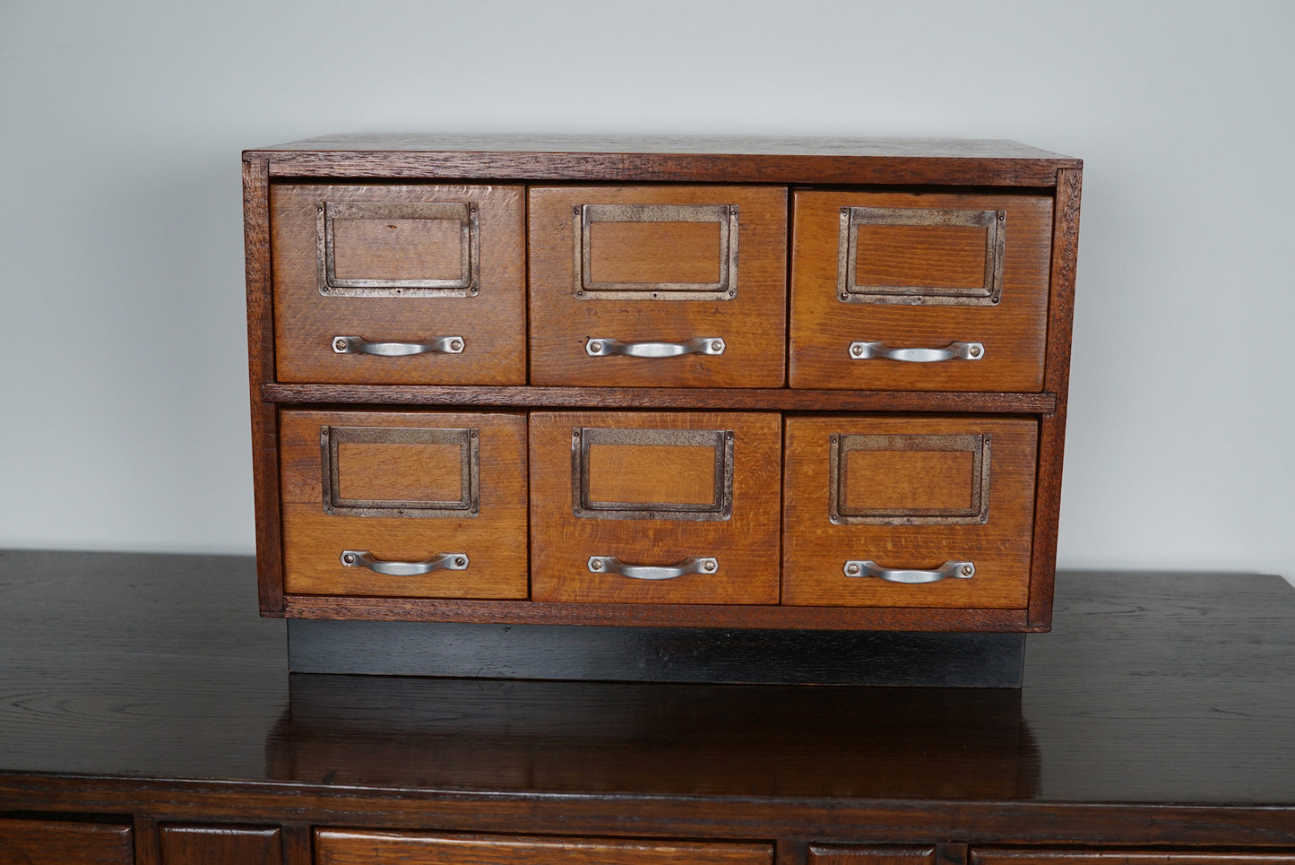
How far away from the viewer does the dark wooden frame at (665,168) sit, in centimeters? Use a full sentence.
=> The camera sees the dark wooden frame at (665,168) at a depth of 116.4 centimeters.
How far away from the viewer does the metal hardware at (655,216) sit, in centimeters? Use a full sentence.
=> The camera sees the metal hardware at (655,216) at a depth of 117.1 centimeters.
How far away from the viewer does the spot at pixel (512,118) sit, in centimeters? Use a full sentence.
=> The camera sees the spot at pixel (512,118) at a depth of 143.8 centimeters.
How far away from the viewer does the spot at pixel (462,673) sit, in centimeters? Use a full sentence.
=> The camera sees the spot at pixel (462,673) at a depth of 126.3 centimeters.
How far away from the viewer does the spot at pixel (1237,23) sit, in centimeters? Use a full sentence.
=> The camera sees the spot at pixel (1237,23) at a depth of 140.7 centimeters.
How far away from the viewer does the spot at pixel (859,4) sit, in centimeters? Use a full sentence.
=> The camera sees the spot at pixel (859,4) at a depth of 141.1 centimeters.
